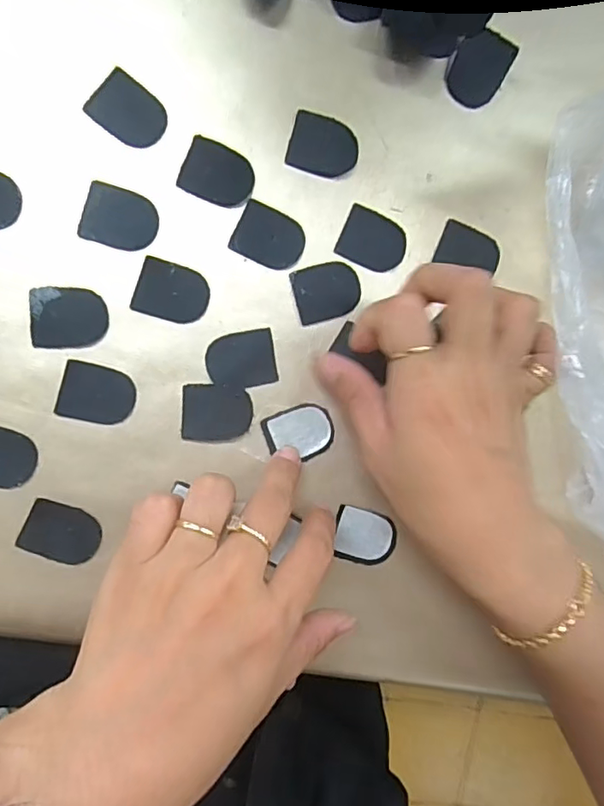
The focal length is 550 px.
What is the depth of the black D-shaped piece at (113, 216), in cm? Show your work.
Edge pixels: (83, 208), (157, 232)
Real span: about 3.7 cm
Span in the image = sqrt((157 - 83)^2 + (232 - 208)^2) = 78 px
Distance from the camera = focal length * real span / span in the image = 550 * 3.7 / 78 = 26.1 cm
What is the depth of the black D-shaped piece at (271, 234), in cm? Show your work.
Edge pixels: (237, 223), (302, 253)
Real span: about 3.5 cm
Span in the image = sqrt((302 - 237)^2 + (253 - 223)^2) = 72 px
Distance from the camera = focal length * real span / span in the image = 550 * 3.5 / 72 = 26.7 cm
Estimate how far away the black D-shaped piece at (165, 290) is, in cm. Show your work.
Edge pixels: (136, 283), (208, 305)
Real span: about 3.6 cm
Span in the image = sqrt((208 - 136)^2 + (305 - 283)^2) = 75 px
Distance from the camera = focal length * real span / span in the image = 550 * 3.6 / 75 = 26.4 cm
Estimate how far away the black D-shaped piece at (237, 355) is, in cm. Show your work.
Edge pixels: (204, 359), (275, 359)
Real span: about 3.5 cm
Span in the image = 275 - 204 = 71 px
Distance from the camera = focal length * real span / span in the image = 550 * 3.5 / 71 = 27.1 cm
